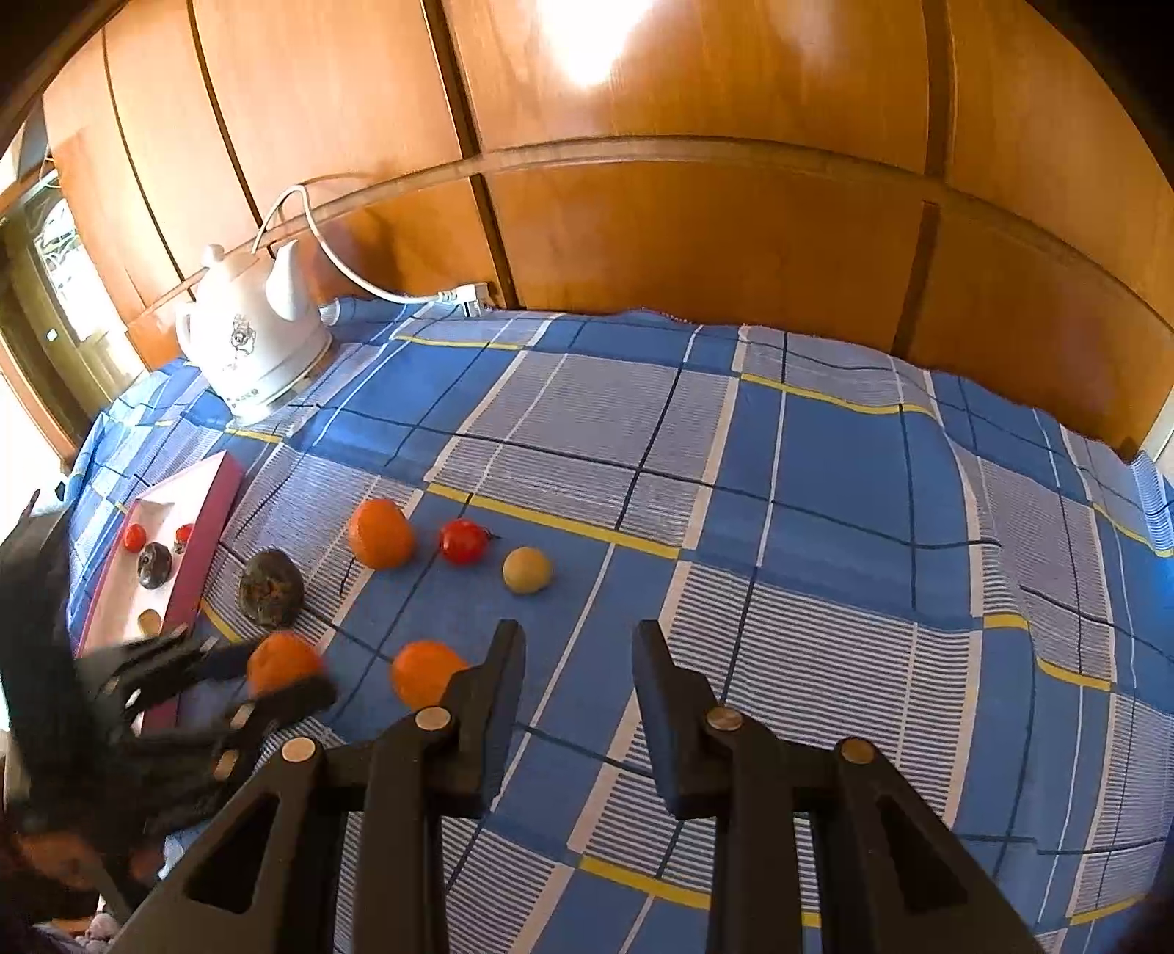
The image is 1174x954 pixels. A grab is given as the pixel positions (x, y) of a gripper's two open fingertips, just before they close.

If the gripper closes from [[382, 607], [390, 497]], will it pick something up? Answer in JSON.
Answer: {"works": true}

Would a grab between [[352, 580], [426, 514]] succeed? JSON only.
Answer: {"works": true}

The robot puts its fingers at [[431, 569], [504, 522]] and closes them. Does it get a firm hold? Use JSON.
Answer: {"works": true}

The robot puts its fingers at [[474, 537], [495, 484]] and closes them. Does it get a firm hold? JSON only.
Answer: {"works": false, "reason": "finger_hits_object"}

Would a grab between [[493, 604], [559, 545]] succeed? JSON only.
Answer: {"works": true}

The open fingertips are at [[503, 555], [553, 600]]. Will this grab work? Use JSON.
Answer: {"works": true}

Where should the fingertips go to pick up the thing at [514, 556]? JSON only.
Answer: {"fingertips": [[489, 595], [569, 556]]}

